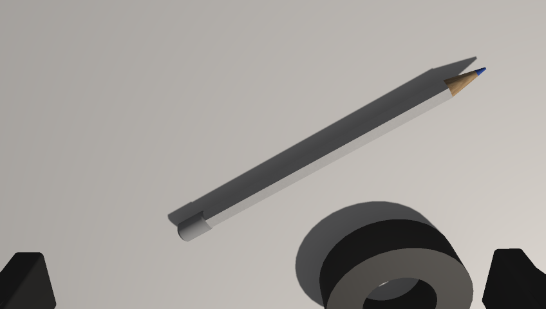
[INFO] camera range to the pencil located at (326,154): 0.17 m.
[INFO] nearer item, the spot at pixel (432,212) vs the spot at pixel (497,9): The spot at pixel (497,9).
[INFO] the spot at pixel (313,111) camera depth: 0.17 m.
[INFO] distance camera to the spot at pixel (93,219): 0.19 m.
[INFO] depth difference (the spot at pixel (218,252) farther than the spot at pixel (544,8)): 0.04 m.
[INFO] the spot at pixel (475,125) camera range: 0.18 m.
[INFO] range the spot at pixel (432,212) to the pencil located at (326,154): 0.06 m.
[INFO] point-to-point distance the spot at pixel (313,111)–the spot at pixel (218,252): 0.08 m.
